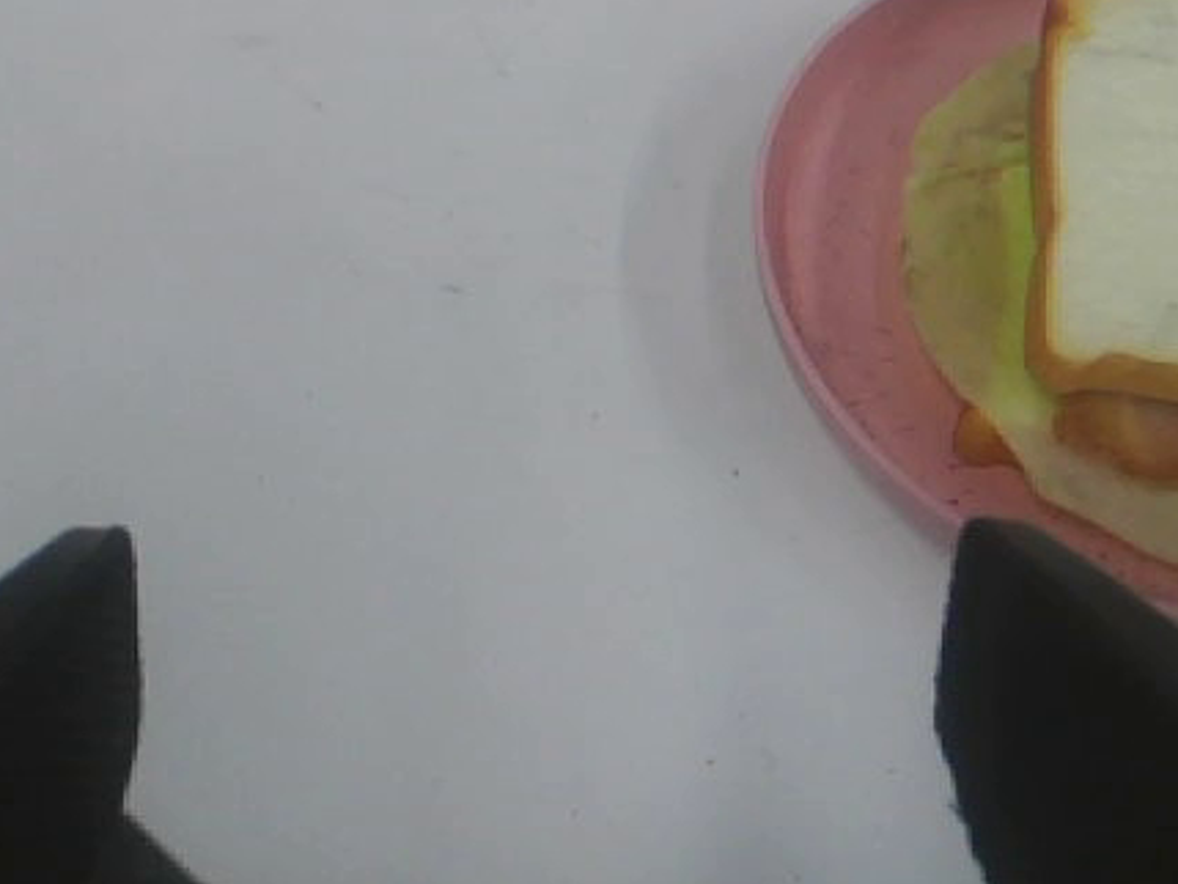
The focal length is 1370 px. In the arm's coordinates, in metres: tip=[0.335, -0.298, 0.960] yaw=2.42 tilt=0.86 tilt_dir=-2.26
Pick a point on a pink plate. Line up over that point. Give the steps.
Pink plate: at (891, 61)
Going straight down, the gripper lands at: (551, 869)
Error right in the image ~ 0.108 m
Error up in the image ~ 0.227 m
Image right, in the arm's axes = (cos(yaw), sin(yaw)) = (cos(2.42), sin(2.42)) = (-0.751, 0.661)
Image up, in the arm's axes = (-sin(yaw), cos(yaw)) = (-0.661, -0.751)
Move = error right * image right + error up * image up = 0.108 * (-0.751, 0.661) + 0.227 * (-0.661, -0.751) = (-0.231, -0.099) m
Goal = tip + move = (0.335, -0.298) + (-0.231, -0.099) = (0.104, -0.397) m
Distance to move = sqrt((-0.231)**2 + (-0.099)**2) = 0.251 m
Lined up before moving (within 0.02 m)? 0.251 >= 0.02, so no
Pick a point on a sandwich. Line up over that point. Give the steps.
Sandwich: at (1160, 245)
Going straight down, the gripper lands at: (551, 869)
Error right in the image ~ 0.152 m
Error up in the image ~ 0.135 m
Image right, in the arm's axes = (cos(yaw), sin(yaw)) = (cos(2.42), sin(2.42)) = (-0.751, 0.661)
Image up, in the arm's axes = (-sin(yaw), cos(yaw)) = (-0.661, -0.751)
Move = error right * image right + error up * image up = 0.152 * (-0.751, 0.661) + 0.135 * (-0.661, -0.751) = (-0.203, -0.001) m
Goal = tip + move = (0.335, -0.298) + (-0.203, -0.001) = (0.132, -0.299) m
Distance to move = sqrt((-0.203)**2 + (-0.001)**2) = 0.203 m
Lined up before moving (within 0.02 m)? 0.203 >= 0.02, so no
